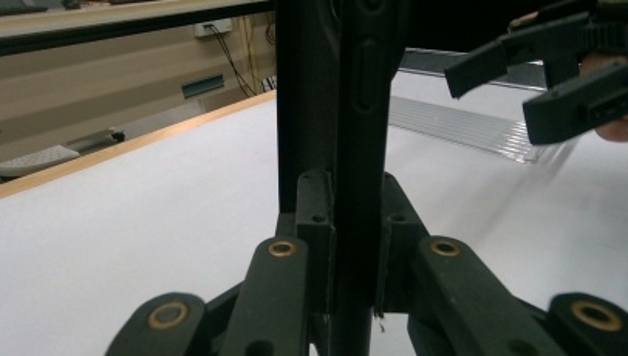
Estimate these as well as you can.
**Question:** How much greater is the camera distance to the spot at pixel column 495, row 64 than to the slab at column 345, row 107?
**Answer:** 5.8 inches behind.

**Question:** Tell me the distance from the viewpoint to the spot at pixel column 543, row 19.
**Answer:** Close to 8.3 inches.

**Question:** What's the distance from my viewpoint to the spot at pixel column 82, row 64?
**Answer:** It's about 47.0 inches away.

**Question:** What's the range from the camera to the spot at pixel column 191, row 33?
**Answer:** Depth: 55.9 inches.

